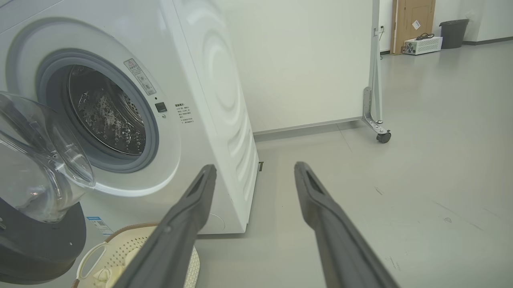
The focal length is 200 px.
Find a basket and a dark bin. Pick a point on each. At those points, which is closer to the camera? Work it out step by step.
Basket: pixel (129, 238), depth ≈ 59.7 cm
Dark bin: pixel (453, 27), depth ≈ 224.8 cm
Comparison: 59.7 < 224.8
Closer to the camera: basket
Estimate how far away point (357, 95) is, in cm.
99.3
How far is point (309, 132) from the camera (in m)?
1.169
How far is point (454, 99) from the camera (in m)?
1.138
